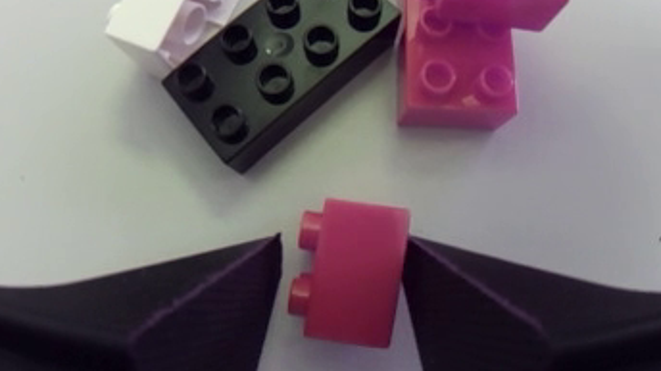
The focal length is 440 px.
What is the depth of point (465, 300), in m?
0.060
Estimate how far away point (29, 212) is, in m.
0.123
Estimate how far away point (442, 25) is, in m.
0.113
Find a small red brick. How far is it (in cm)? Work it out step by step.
Position in the image: (358, 279)
Edges: (310, 266), (399, 280)
Apparent span = √((399 - 310)² + (280 - 266)²) = 90 px
Actual span ≈ 1.9 cm
Depth = focal length · actual span / apparent span = 440 · 1.9 / 90 = 9.3 cm
